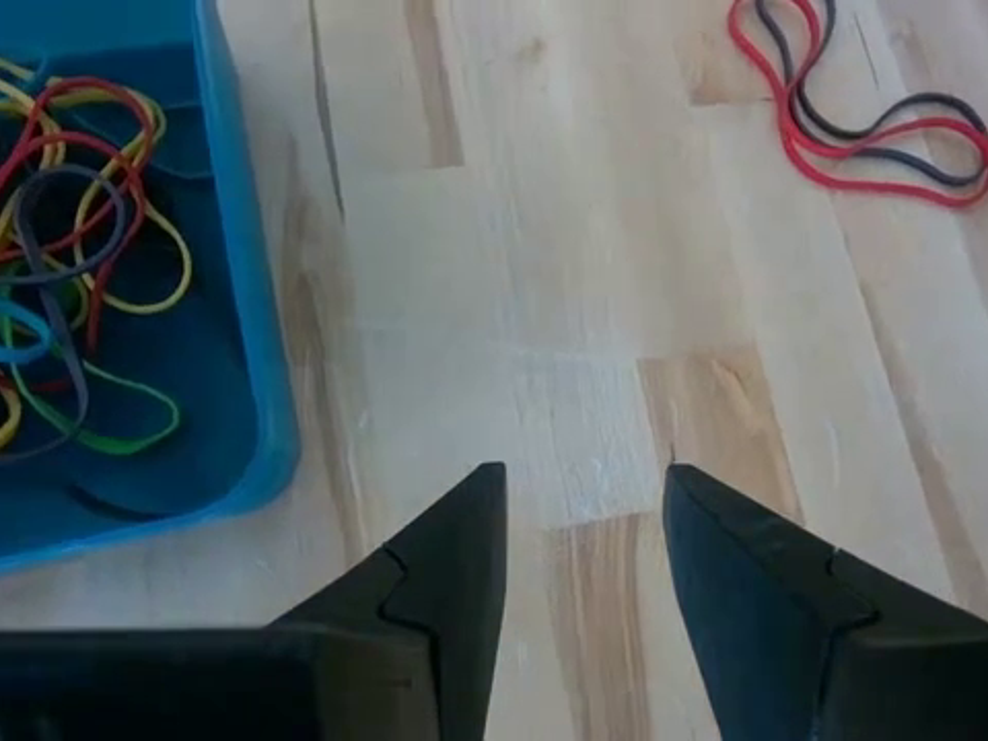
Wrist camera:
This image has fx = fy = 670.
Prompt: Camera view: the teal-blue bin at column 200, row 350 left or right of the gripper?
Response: left

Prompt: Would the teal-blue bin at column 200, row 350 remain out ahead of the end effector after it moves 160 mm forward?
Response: No

